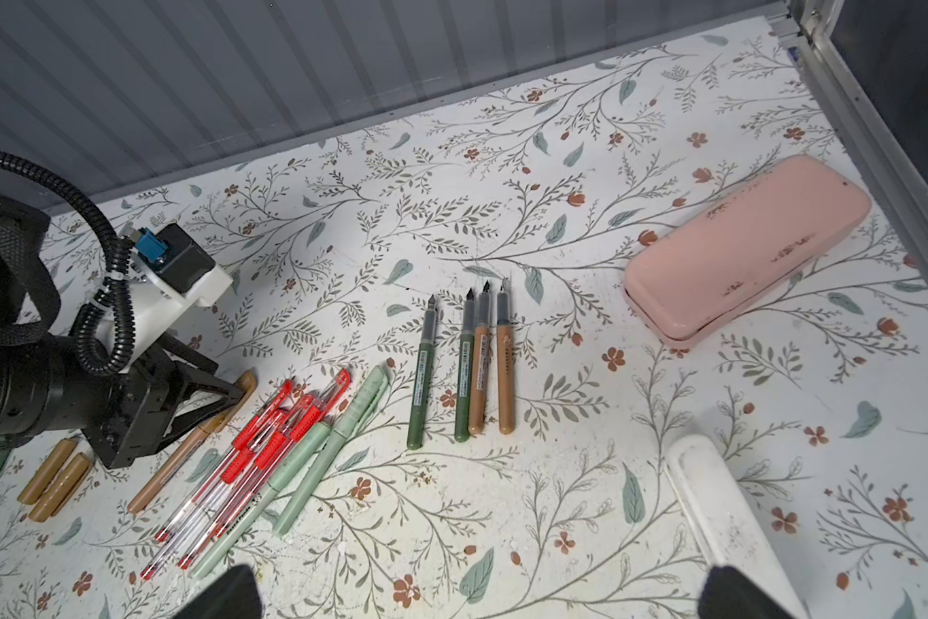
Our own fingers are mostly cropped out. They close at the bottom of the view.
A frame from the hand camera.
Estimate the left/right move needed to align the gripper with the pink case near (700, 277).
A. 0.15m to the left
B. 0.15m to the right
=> B
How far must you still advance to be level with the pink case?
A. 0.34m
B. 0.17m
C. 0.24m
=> C
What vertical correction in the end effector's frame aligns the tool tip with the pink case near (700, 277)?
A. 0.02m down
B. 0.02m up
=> A
